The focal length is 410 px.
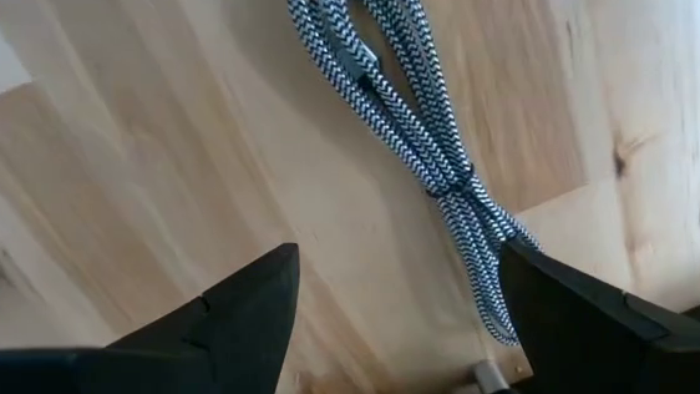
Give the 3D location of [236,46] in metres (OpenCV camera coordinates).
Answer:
(-0.037, -0.049, 0.133)

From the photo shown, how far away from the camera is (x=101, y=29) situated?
0.416ft

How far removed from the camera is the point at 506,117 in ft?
0.495

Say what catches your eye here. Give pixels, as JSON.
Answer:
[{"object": "black-and-white braided USB cable", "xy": [397, 101]}]

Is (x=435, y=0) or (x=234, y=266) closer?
(x=435, y=0)

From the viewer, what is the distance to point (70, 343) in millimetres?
167

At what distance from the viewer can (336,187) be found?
154 millimetres

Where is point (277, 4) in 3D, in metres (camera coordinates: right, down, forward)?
(-0.023, -0.062, 0.129)

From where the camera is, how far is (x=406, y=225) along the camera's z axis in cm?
16.3

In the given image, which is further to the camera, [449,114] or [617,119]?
[617,119]

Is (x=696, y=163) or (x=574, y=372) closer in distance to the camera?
(x=574, y=372)

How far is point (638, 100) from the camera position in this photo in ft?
0.489

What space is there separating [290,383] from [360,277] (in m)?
0.063

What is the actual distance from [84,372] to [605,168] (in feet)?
0.599

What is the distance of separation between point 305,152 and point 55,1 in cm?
8.8

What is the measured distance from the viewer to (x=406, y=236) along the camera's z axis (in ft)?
0.543

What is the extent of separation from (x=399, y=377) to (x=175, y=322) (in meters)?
0.153

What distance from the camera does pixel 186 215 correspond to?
6.00 inches
